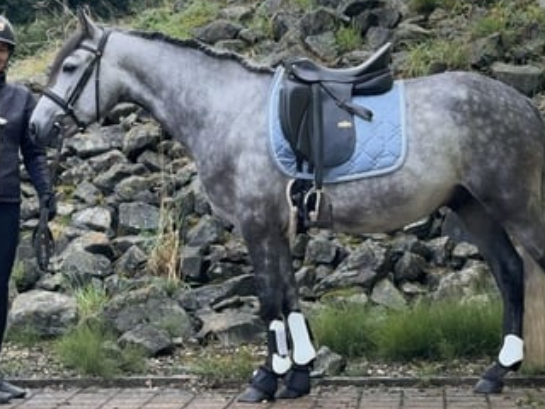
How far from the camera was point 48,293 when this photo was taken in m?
9.62

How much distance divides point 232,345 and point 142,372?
80 cm

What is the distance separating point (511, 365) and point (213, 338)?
2.36m

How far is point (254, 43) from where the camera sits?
13914mm

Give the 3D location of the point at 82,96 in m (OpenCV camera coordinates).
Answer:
(-1.21, -0.69, 8.15)

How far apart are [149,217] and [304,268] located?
1670 mm

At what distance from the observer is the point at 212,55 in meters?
8.19

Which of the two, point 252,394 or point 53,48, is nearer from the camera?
point 252,394

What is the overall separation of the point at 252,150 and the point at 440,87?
3.95ft

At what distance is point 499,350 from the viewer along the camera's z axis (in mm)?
8263

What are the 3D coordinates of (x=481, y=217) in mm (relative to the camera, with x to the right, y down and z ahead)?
(1313, 80, 8008)

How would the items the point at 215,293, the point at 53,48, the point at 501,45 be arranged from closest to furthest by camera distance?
the point at 215,293, the point at 501,45, the point at 53,48

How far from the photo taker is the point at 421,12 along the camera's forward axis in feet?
46.2

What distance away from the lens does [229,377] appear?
8265 mm

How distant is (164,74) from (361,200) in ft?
5.12

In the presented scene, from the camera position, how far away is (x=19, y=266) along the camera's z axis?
10.3 metres

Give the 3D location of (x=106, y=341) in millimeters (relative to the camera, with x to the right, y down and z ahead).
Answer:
(-1147, 947, 8873)

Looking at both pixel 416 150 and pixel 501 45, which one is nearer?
pixel 416 150

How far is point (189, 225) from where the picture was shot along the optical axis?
35.6 feet

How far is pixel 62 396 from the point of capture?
8032 mm

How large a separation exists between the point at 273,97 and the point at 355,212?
87cm

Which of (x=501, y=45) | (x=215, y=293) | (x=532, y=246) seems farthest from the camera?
(x=501, y=45)
